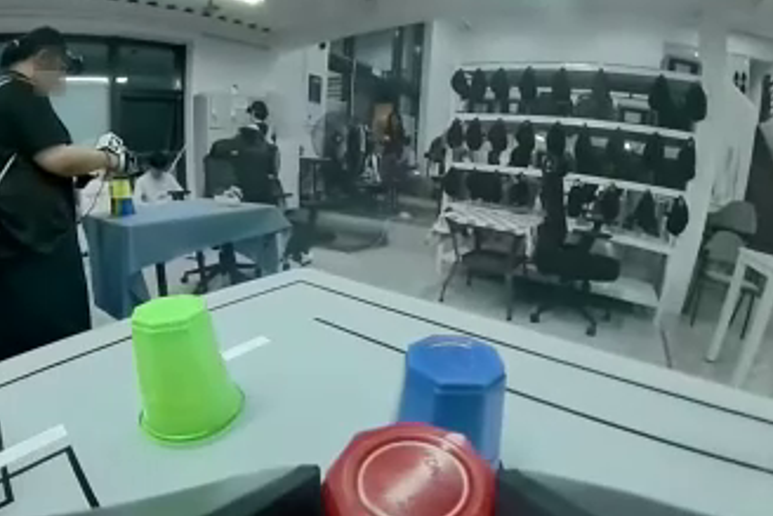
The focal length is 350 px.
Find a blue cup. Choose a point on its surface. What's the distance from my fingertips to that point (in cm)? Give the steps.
Where the fingertips would meet: at (387, 466), depth ≈ 10.7 cm
Blue cup: at (453, 394), depth ≈ 14.4 cm
Forward = object depth − fingertip depth = 14.4 − 10.7 = 3.7 cm
Right of the fingertips ≈ 2.5 cm
Down from the fingertips ≈ -1.3 cm
Distance = √(forward² + right² + down²) = √(3.7² + 2.5² + (-1.3)²) = 4.7 cm
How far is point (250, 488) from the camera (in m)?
0.077
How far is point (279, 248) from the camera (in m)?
1.665
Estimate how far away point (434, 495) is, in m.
0.085
